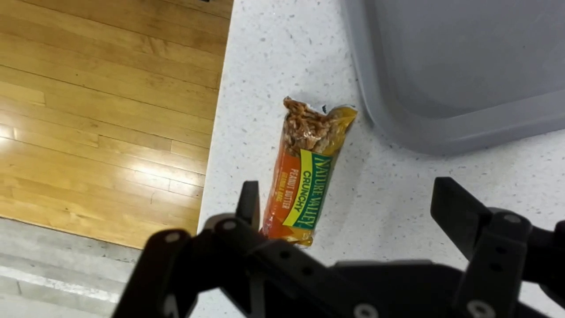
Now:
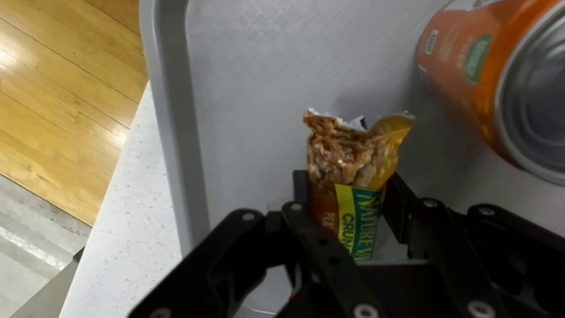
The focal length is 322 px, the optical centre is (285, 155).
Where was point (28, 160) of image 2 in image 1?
[63, 203]
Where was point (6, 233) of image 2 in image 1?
[64, 285]
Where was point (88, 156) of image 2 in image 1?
[121, 178]
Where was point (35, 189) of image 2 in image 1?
[78, 230]
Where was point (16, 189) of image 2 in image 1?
[61, 236]
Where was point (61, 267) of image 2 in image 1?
hidden
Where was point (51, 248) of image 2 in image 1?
[112, 286]
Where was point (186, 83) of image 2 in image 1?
out of view
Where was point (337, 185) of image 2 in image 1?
moved
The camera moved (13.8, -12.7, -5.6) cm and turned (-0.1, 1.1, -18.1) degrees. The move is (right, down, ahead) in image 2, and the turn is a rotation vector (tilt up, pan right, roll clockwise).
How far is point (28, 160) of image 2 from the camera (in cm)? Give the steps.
Same point in image 1: (63, 203)
Lens distortion: small
With the camera's turn undone = (63, 203) rotated by (0.1, -1.1, 18.1) degrees = (50, 130)
Shift in y = 130 - 160 = -30 px
Pixels from centre = 130 - 155 = -25 px
Depth = (focal length * move down - pixels from centre * move ahead) / shift = (322 * (-12.7) - (-25) * (-5.6)) / (-30) = (-4089.4 - 140) / (-30) = -4229.4 / (-30) = 141.0 cm
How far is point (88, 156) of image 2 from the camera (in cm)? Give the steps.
Same point in image 1: (121, 178)
Lens distortion: small
With the camera's turn undone = (121, 178) rotated by (0.1, -1.1, 18.1) degrees = (114, 124)
Shift in y = 124 - 156 = -32 px
Pixels from centre = 124 - 155 = -31 px
Depth = (focal length * move down - pixels from centre * move ahead) / shift = (322 * (-12.7) - (-31) * (-5.6)) / (-32) = (-4089.4 - 173.6) / (-32) = -4263 / (-32) = 133.2 cm
